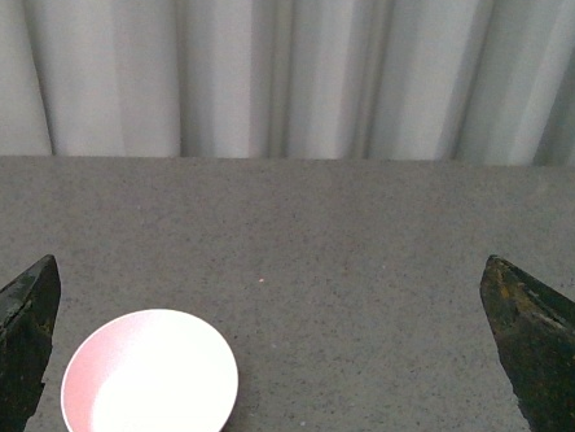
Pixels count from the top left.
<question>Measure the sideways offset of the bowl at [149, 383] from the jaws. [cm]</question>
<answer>left: 6.4</answer>
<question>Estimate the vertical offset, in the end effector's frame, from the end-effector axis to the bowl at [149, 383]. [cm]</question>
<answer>down: 29.7</answer>
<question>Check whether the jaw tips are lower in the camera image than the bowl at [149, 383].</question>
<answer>no</answer>
